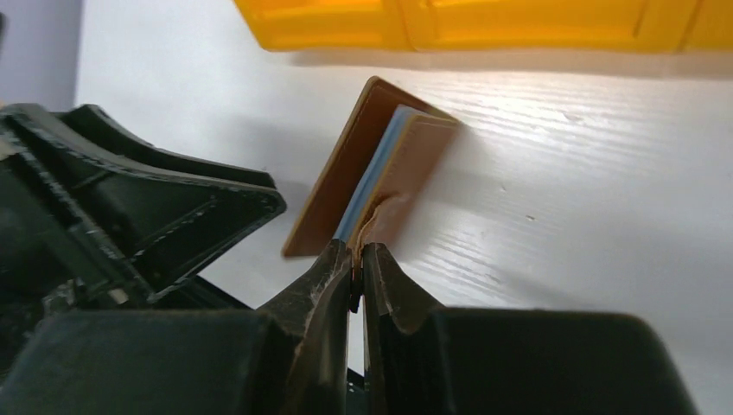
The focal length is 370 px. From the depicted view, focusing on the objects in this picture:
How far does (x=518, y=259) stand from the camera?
0.210m

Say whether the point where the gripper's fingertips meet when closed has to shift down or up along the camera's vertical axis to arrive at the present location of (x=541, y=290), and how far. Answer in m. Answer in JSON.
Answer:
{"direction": "down", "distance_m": 0.028}

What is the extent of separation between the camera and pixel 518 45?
180 millimetres

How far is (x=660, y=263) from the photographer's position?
0.580 ft

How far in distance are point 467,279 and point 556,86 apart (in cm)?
11.9

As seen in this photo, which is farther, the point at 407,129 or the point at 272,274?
the point at 272,274

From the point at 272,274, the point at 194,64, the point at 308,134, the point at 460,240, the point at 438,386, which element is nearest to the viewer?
the point at 438,386

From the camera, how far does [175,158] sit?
22.8 cm

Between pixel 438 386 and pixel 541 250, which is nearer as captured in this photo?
pixel 438 386

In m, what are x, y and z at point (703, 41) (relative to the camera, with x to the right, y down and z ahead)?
(0.129, -0.062, 0.141)

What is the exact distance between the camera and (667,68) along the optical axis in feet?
0.566

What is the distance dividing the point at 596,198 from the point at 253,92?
262mm

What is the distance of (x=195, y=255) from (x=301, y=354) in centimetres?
16.3

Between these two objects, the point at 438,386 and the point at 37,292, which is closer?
the point at 438,386

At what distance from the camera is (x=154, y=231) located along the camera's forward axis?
0.592 ft

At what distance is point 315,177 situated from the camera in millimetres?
284

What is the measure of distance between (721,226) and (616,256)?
0.042 m

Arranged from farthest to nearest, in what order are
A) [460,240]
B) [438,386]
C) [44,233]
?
[460,240] > [44,233] > [438,386]

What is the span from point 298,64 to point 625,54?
21.1 cm

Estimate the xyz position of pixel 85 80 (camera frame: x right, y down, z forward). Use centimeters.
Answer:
(-35.2, -15.8, 46.6)

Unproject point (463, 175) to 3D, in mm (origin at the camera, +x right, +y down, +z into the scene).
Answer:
(60, -18, 225)

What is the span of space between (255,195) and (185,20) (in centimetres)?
26.2

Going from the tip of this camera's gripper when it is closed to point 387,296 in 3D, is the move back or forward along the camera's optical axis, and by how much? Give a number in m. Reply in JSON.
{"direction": "back", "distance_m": 0.061}

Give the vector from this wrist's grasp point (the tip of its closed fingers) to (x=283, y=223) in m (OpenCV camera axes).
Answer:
(-0.063, -0.004, 0.153)

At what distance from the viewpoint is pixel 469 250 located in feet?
0.737

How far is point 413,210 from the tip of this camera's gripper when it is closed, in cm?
9.9

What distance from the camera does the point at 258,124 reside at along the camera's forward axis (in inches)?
12.29
